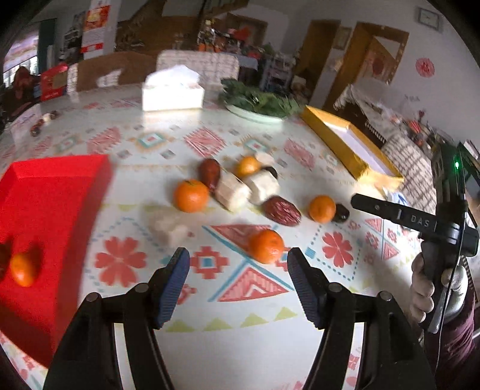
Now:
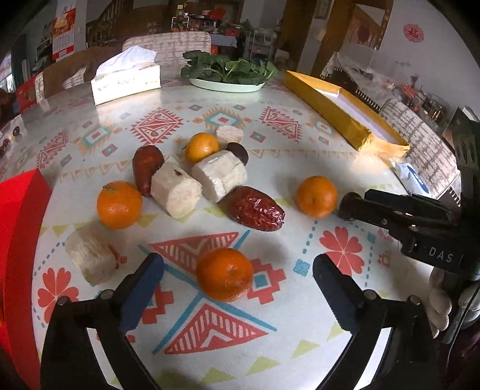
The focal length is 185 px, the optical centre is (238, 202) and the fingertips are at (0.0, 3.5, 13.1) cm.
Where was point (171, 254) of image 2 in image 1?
[226, 234]
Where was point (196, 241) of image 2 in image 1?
[243, 227]
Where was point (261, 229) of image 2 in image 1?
[285, 224]
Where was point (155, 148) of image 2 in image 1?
[216, 161]
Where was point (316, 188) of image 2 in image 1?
[322, 202]
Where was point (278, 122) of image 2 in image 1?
[297, 152]
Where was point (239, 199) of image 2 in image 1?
[274, 203]
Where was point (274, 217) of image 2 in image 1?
[295, 217]
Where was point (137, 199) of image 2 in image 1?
[206, 194]
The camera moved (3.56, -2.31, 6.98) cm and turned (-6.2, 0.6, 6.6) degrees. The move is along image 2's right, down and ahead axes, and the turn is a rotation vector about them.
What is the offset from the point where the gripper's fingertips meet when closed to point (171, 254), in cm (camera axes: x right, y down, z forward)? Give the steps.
Same point in image 1: (226, 234)
Lens distortion: too large to triangulate
Depth ≈ 11.9 cm
Right of the camera ≈ -4.7 cm
Down from the camera ≈ 3.6 cm
Offset = (right, down, depth) − fingertips = (-4.7, 3.6, 11.9) − (0.0, 3.5, 13.1) = (-4.7, 0.1, -1.2) cm
Would closing now pinch that exact spot? maybe
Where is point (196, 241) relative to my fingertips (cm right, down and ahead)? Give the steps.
Same point in image 1: (243, 227)
Lens distortion: small
Corrected for the turn = (243, 227) rotated by (6.2, -0.6, -6.6) degrees = (243, 206)
Shift in x = 243 − 196 = 47 px
Pixels from centre = 243 − 238 = 5 px
Depth = (focal length × move right − pixels from centre × move ahead) ÷ shift = (185 × 3.56 − 5 × 6.98) ÷ 47 = (658.6 − 34.9) ÷ 47 = 623.7 ÷ 47 = 13.3 cm
Right of the camera = (x − centre x) × depth ÷ focal length = (196 − 238) × 13.3 ÷ 185 = -3.0 cm
Down from the camera = (y − centre y) × depth ÷ focal length = (241 − 202) × 13.3 ÷ 185 = 2.8 cm
Offset = (right, down, depth) − fingertips = (-3.0, 2.8, 13.3) − (0.0, 3.5, 13.1) = (-3.0, -0.7, 0.2) cm
Would closing now pinch that exact spot? maybe
